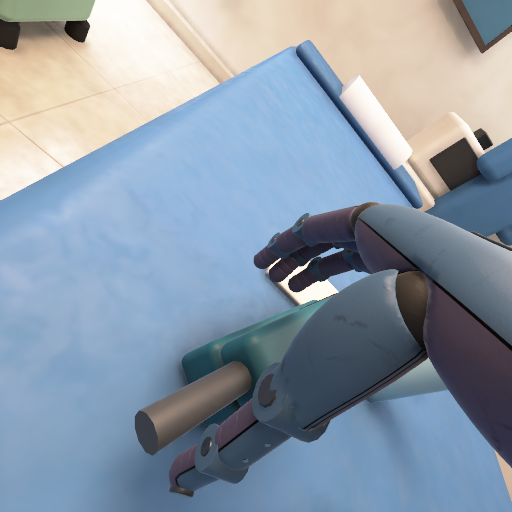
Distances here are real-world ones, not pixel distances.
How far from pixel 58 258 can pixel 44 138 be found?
3.717 feet

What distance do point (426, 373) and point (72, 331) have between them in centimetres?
38.3

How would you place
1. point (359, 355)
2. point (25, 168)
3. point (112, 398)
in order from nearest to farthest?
1. point (359, 355)
2. point (112, 398)
3. point (25, 168)

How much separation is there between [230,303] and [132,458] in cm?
16.0

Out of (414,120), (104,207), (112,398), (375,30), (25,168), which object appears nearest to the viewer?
(112,398)

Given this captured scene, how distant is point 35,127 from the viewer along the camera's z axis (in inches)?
41.70

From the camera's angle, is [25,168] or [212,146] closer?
[212,146]

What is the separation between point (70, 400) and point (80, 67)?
65.74 inches

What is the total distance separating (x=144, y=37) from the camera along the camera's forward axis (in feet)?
6.150

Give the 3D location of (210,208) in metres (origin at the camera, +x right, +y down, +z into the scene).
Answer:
(-0.058, -0.060, 0.371)

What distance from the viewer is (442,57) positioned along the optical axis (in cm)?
199.0

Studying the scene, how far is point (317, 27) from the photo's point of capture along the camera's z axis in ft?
6.727

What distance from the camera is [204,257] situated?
324 mm

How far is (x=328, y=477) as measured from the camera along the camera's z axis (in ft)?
0.989

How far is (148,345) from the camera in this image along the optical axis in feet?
0.774

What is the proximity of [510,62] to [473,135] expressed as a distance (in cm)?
80.2

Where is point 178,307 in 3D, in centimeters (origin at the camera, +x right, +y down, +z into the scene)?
(-7.2, 4.8, 27.2)

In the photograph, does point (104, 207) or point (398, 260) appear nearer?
point (398, 260)

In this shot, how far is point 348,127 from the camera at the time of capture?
4.300ft

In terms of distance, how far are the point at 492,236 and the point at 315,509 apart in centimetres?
260.3

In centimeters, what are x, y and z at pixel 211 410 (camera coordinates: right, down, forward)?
(-2.5, 8.8, 16.6)

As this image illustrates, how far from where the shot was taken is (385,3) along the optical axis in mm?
1893

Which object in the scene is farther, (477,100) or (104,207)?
(477,100)
